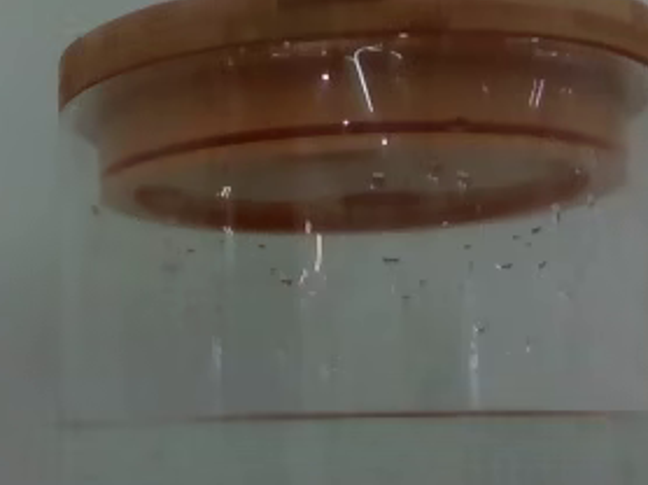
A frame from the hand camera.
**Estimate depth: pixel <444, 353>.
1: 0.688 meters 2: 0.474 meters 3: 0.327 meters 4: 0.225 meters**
3

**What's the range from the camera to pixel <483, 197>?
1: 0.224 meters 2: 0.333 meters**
2

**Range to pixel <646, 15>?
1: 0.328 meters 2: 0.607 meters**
1

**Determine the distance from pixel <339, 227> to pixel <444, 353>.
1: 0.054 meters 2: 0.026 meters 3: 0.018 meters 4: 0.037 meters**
4

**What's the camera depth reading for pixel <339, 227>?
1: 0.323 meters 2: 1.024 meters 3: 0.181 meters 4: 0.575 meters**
1

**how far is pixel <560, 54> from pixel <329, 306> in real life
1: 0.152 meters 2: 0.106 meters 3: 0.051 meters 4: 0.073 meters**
4

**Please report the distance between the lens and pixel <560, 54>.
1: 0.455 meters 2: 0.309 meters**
2

